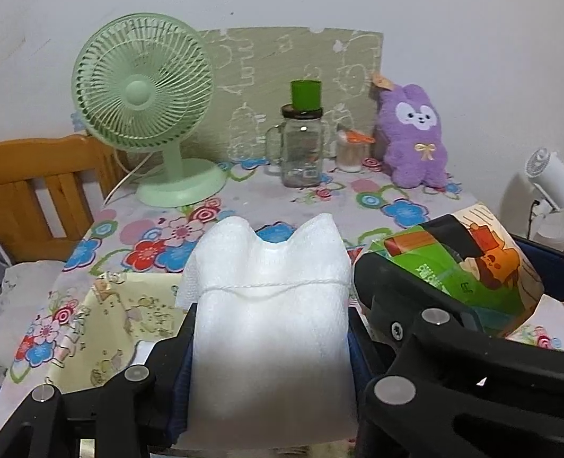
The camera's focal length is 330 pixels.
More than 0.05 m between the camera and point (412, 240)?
Yes.
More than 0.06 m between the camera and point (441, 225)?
Yes.
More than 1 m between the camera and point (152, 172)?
No.
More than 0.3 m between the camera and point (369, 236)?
Yes.
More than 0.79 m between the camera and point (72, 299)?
No.
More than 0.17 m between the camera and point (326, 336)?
No.
